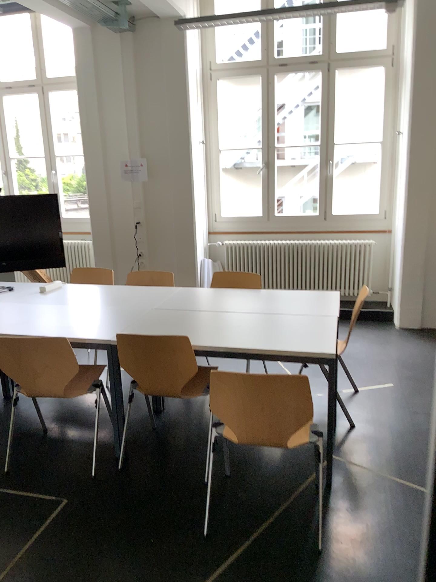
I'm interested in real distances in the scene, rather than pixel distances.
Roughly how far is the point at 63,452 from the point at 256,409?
143cm

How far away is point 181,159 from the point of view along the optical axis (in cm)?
494

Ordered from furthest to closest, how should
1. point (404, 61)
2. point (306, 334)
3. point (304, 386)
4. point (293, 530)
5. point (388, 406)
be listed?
point (404, 61) > point (388, 406) > point (306, 334) > point (293, 530) > point (304, 386)

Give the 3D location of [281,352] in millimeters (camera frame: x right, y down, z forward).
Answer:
(319, 335, 2391)

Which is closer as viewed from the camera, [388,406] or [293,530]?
[293,530]

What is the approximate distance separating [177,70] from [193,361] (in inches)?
133

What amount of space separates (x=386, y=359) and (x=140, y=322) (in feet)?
7.29

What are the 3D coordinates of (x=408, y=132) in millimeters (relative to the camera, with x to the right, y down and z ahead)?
(1746, -1390, 4402)

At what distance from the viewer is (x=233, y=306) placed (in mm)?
3113

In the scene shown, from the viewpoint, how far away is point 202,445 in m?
2.87

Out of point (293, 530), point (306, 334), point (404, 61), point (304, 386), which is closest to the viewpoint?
point (304, 386)

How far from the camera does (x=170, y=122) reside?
4.89 m

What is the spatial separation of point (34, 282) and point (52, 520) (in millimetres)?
2211

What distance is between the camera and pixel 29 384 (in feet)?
8.66

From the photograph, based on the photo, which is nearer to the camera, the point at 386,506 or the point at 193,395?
the point at 386,506

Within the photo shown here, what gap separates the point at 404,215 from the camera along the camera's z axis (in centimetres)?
455

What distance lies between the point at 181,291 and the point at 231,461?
1321mm

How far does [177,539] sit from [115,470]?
636mm

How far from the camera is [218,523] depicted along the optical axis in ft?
7.40

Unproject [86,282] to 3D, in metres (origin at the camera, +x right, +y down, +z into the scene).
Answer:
(-1.11, -0.02, 4.11)

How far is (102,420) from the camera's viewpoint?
313cm

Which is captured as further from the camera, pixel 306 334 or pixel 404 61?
pixel 404 61

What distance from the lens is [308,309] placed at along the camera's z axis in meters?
3.01
